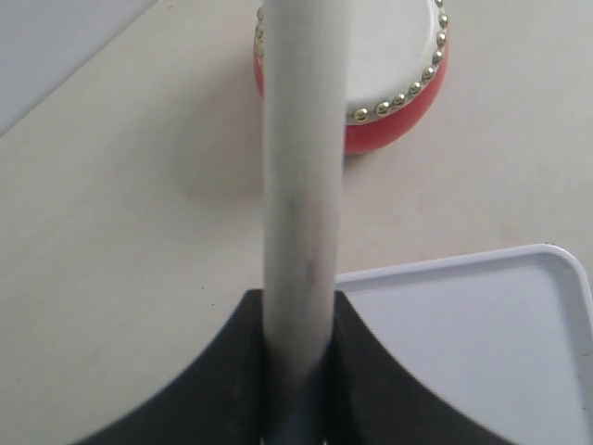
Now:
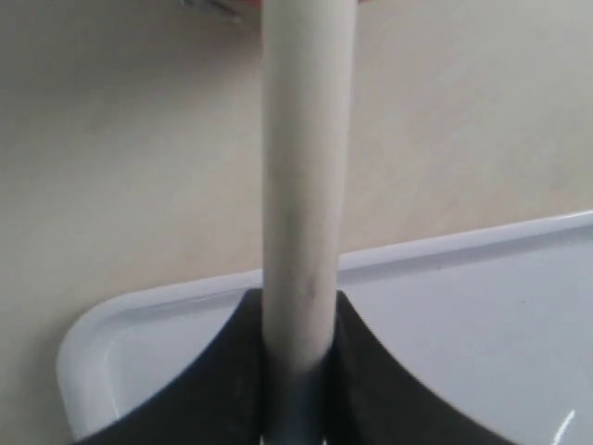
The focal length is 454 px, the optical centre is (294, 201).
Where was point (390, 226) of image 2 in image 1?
[409, 257]
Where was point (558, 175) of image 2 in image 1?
[506, 229]
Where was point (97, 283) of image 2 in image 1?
[262, 282]
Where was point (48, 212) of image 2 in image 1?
[243, 247]
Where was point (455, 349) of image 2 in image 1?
[456, 331]
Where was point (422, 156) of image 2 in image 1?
[423, 219]
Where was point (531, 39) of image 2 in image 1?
[476, 160]
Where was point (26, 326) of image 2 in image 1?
[229, 302]
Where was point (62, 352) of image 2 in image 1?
hidden
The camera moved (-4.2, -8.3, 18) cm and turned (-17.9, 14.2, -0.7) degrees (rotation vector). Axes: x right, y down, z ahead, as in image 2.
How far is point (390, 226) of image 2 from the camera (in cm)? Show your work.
Same point in image 1: (409, 257)
Lens distortion: small
Corrected for the turn = (409, 257) rotated by (17.9, -14.2, 0.7) degrees = (294, 114)
Parallax in y = 114 - 226 = -112 px
Pixels from centre = 114 - 201 = -87 px
Depth = (focal length * move down - pixels from centre * move ahead) / parallax = (454 * (-8.3) - (-87) * 18) / (-112) = (-3768.2 - (-1566)) / (-112) = -2202.2 / (-112) = 19.7 cm
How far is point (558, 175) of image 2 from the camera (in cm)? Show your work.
Same point in image 1: (506, 229)
Lens distortion: small
Corrected for the turn = (506, 229) rotated by (17.9, -14.2, 0.7) degrees = (385, 89)
Parallax in x = 385 - 558 = -173 px
Pixels from centre = 385 - 294 = 91 px
Depth = (focal length * move right - pixels from centre * move ahead) / parallax = (454 * (-4.2) - 91 * 18) / (-173) = (-1906.8 - 1638) / (-173) = -3544.8 / (-173) = 20.5 cm
